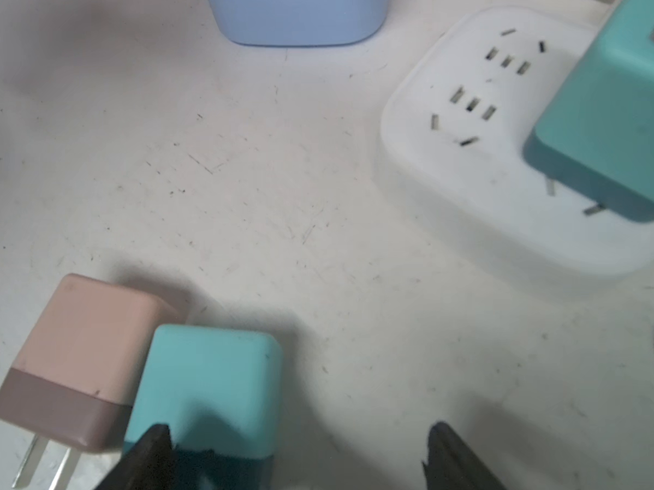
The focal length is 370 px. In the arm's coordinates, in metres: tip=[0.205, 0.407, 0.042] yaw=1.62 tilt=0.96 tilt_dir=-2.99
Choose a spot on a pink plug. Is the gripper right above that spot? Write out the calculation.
Pink plug: pixel (83, 357)
Going straight down, the gripper lands at: (308, 439)
Offset right in the picture ≈ -0.067 m
Offset up in the picture ≈ 0.021 m
Picture right, in the arm's axes = (cos(yaw), sin(yaw)) = (cos(1.62), sin(1.62)) = (-0.049, 0.999)
Picture up, in the arm's axes = (-sin(yaw), cos(yaw)) = (-0.999, -0.049)
Move = offset right * picture right + offset up * picture up = -0.067 * (-0.049, 0.999) + 0.021 * (-0.999, -0.049) = (-0.018, -0.068) m
Target = tip + move = (0.205, 0.407) + (-0.018, -0.068) = (0.187, 0.339) m
Distance to move = sqrt((-0.018)^2 + (-0.068)^2) = 0.070 m
Lined up (within 0.02 m)? 0.070 >= 0.02, so no
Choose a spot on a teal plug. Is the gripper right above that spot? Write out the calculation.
Teal plug: pixel (208, 396)
Going straight down, the gripper lands at: (308, 439)
Offset right in the picture ≈ -0.026 m
Offset up in the picture ≈ 0.010 m
Picture right, in the arm's axes = (cos(yaw), sin(yaw)) = (cos(1.62), sin(1.62)) = (-0.049, 0.999)
Picture up, in the arm's axes = (-sin(yaw), cos(yaw)) = (-0.999, -0.049)
Move = offset right * picture right + offset up * picture up = -0.026 * (-0.049, 0.999) + 0.010 * (-0.999, -0.049) = (-0.009, -0.026) m
Target = tip + move = (0.205, 0.407) + (-0.009, -0.026) = (0.196, 0.381) m
Distance to move = sqrt((-0.009)^2 + (-0.026)^2) = 0.028 m
Lined up (within 0.02 m)? 0.028 >= 0.02, so no
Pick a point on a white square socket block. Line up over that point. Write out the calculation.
White square socket block: pixel (485, 136)
Going straight down, the gripper lands at: (308, 439)
Offset right in the picture ≈ 0.067 m
Offset up in the picture ≈ 0.087 m
Picture right, in the arm's axes = (cos(yaw), sin(yaw)) = (cos(1.62), sin(1.62)) = (-0.049, 0.999)
Picture up, in the arm's axes = (-sin(yaw), cos(yaw)) = (-0.999, -0.049)
Move = offset right * picture right + offset up * picture up = 0.067 * (-0.049, 0.999) + 0.087 * (-0.999, -0.049) = (-0.090, 0.063) m
Target = tip + move = (0.205, 0.407) + (-0.090, 0.063) = (0.115, 0.470) m
Distance to move = sqrt((-0.090)^2 + 0.063^2) = 0.110 m
Lined up already (within 0.02 m)? 0.110 >= 0.02, so no
